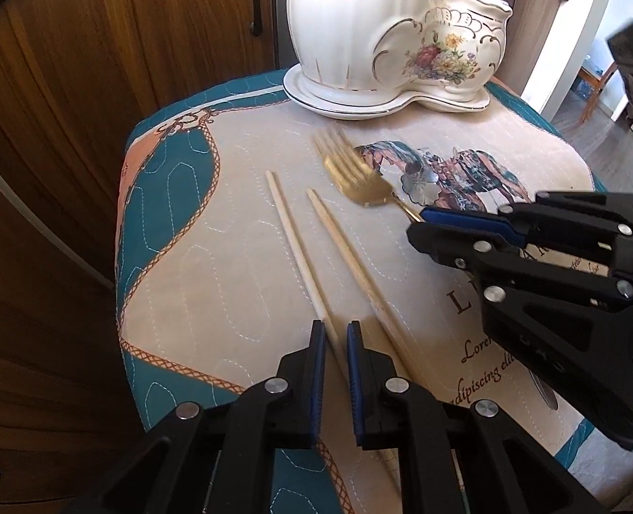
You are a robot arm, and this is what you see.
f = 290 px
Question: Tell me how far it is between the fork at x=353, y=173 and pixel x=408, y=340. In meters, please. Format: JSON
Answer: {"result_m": 0.104}

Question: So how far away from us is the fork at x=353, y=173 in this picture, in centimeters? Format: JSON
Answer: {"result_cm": 17.1}

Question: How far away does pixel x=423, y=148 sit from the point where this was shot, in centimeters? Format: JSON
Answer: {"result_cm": 18.7}

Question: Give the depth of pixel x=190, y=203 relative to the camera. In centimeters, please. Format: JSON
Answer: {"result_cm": 15.9}

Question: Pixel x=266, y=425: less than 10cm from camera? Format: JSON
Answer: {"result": true}

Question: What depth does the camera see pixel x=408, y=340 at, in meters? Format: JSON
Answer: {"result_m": 0.125}

